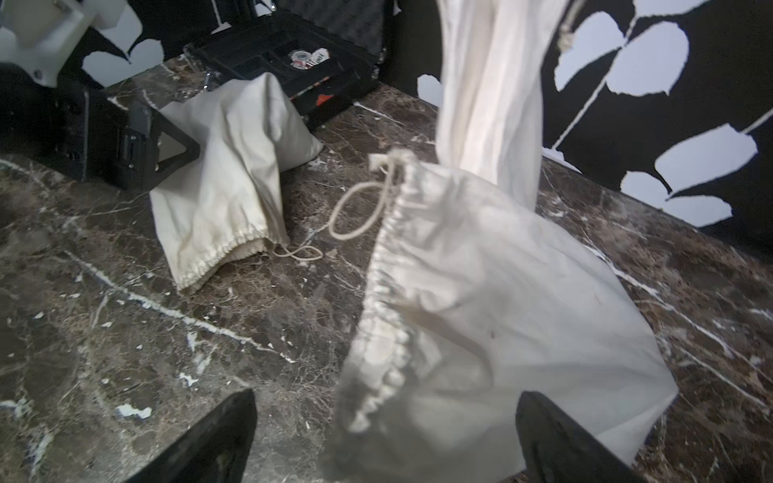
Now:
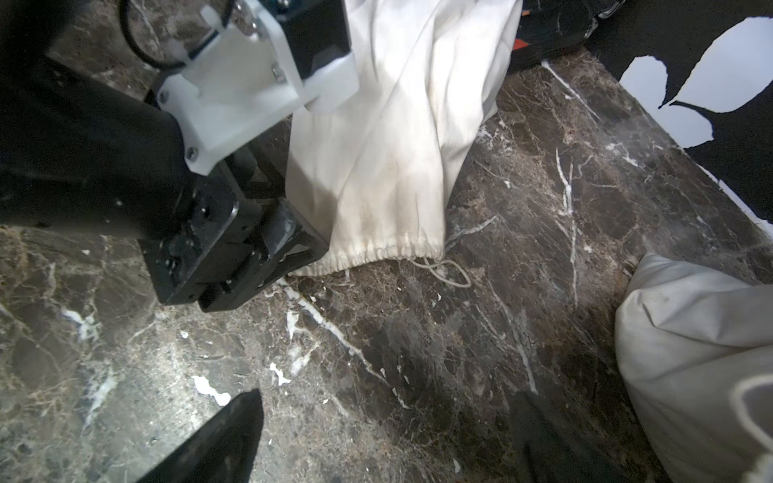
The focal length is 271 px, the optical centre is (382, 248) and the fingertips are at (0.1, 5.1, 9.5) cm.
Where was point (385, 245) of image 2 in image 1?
[228, 243]
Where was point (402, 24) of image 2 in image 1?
[205, 118]
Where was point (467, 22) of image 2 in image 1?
[241, 98]
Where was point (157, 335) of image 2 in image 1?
[82, 390]
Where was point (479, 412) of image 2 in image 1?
[350, 343]
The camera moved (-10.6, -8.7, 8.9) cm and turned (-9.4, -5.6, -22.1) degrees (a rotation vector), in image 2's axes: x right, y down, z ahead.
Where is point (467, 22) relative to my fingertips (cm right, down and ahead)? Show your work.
In image 1: (241, 98)
Lens distortion: small
Without the rotation = (241, 98) rotated by (9.4, 5.6, 22.1) degrees = (337, -2)
Disparity in x = 337 - 467 = -130 px
Pixels from centre = 337 - 382 = -45 px
Depth = (focal length * move right - pixels from centre * move ahead) / disparity = (271 * (-10.6) - (-45) * 8.9) / (-130) = (-2872.6 - (-400.5)) / (-130) = -2472.1 / (-130) = 19.0 cm
Right of the camera ~ 6.0 cm
Down from the camera ~ -14.8 cm
From the fingertips = (right, down, depth) - fingertips = (6.0, -14.8, 19.0) - (0.1, 5.1, 9.5) = (5.9, -19.9, 9.5) cm
Between the fingers? no
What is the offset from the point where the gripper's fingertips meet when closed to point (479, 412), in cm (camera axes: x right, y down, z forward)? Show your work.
In image 1: (350, 343)
Lens distortion: small
Without the rotation = (350, 343) rotated by (9.4, 5.6, 22.1) degrees = (353, 283)
Disparity in y = 283 - 412 = -129 px
Pixels from centre = 283 - 248 = 35 px
Depth = (focal length * move down - pixels from centre * move ahead) / disparity = (271 * (-8.7) - 35 * 8.9) / (-129) = (-2357.7 - 311.5) / (-129) = -2669.2 / (-129) = 20.7 cm
Right of the camera ~ 7.4 cm
Down from the camera ~ 11.7 cm
From the fingertips = (right, down, depth) - fingertips = (7.4, 11.7, 20.7) - (0.1, 5.1, 9.5) = (7.3, 6.6, 11.2) cm
Between the fingers? no
